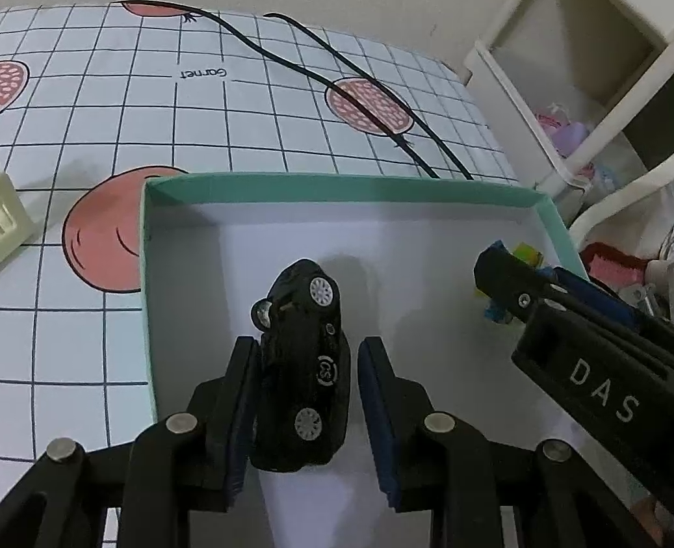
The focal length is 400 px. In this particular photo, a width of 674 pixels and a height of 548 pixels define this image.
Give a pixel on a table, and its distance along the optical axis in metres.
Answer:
[47, 73], 0.169 metres

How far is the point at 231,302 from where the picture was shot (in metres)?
0.15

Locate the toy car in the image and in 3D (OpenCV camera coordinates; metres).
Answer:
(304,372), at (-0.009, 0.029, 0.114)

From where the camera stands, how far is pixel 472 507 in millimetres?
59

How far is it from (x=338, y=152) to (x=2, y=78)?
0.709ft

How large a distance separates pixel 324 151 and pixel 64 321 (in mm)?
160

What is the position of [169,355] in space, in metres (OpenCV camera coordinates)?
(-0.060, 0.030, 0.134)

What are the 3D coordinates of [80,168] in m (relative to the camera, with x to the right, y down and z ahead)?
(-0.120, -0.048, 0.155)

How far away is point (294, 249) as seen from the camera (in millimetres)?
173

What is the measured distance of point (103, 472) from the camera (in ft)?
0.22

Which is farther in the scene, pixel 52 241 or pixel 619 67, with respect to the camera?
pixel 619 67

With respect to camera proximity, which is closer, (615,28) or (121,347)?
(121,347)

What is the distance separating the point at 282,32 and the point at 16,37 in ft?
0.67

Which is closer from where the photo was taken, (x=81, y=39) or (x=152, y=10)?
(x=81, y=39)

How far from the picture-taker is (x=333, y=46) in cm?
27.8

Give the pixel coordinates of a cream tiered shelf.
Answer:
[632,14]

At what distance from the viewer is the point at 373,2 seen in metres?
0.34

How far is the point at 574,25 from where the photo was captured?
39.0 cm

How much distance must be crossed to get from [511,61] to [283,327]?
0.49m

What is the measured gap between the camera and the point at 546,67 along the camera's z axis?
17.85 inches

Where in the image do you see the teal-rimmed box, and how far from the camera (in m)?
(340, 184), 0.171 m
